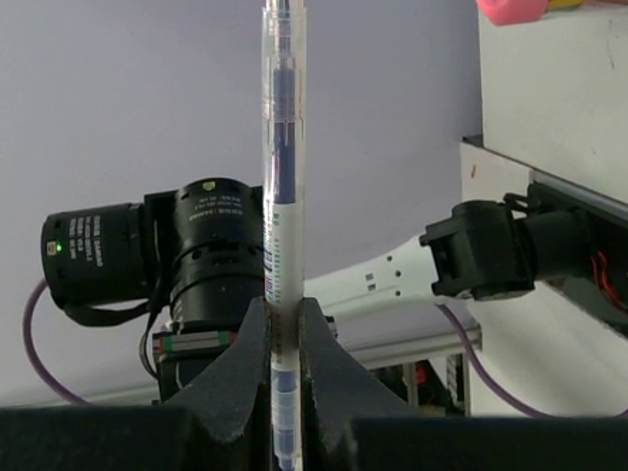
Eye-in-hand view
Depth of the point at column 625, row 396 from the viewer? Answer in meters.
around 0.525 meters
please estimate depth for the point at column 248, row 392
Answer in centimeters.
around 8.5 centimeters
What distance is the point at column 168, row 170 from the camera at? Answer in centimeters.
around 74.5 centimeters
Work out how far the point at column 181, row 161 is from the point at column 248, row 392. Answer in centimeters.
around 69.0 centimeters
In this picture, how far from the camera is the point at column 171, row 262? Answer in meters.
around 0.297 meters
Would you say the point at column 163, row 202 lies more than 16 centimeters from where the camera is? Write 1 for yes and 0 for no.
1
